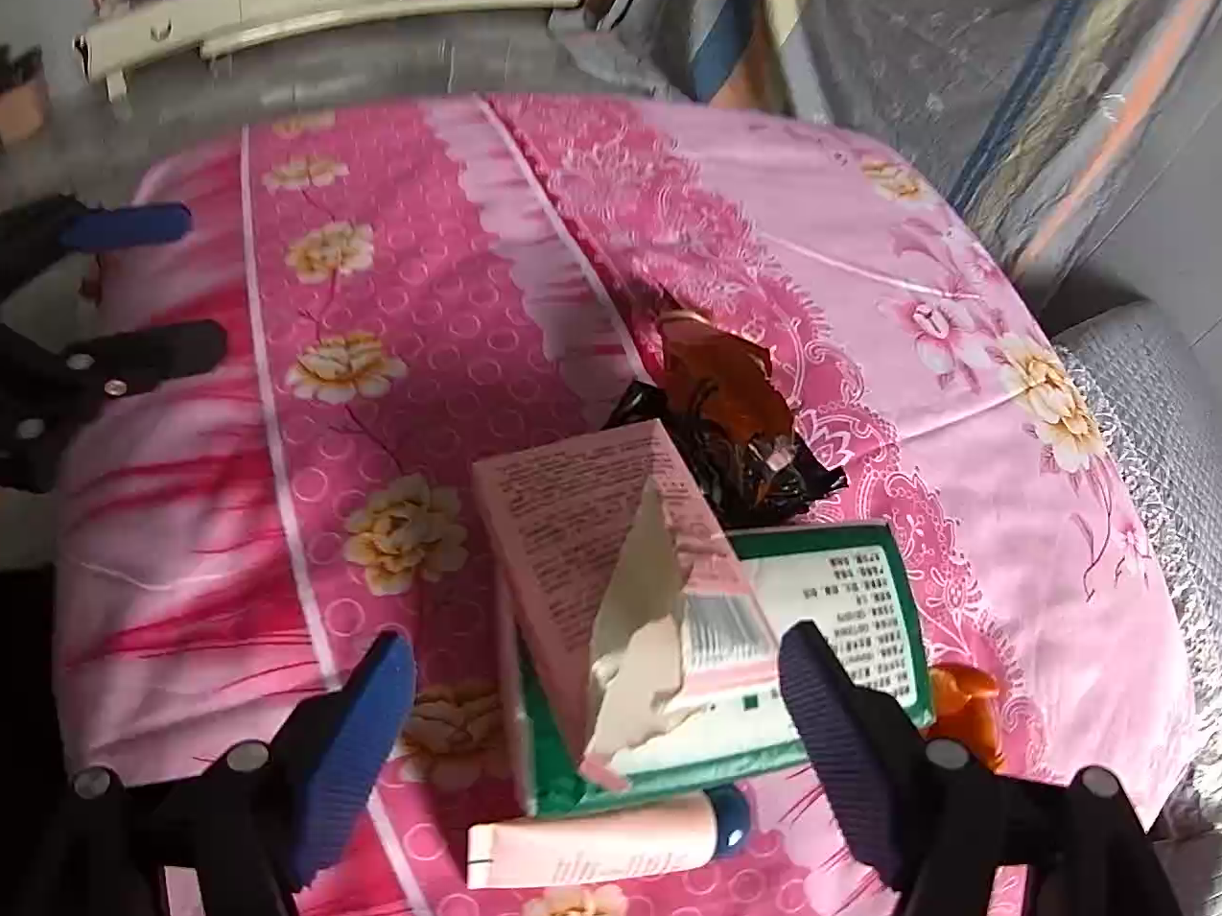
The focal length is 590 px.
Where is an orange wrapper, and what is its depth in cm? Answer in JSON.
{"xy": [721, 380], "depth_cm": 21.2}
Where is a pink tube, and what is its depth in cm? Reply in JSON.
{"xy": [597, 850], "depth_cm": 16.1}
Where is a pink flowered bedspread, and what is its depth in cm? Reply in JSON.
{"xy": [424, 293], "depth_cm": 28.3}
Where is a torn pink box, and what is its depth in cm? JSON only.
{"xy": [577, 543], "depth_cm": 16.3}
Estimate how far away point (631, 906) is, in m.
0.180
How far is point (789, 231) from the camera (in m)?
0.378
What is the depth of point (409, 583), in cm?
21.8
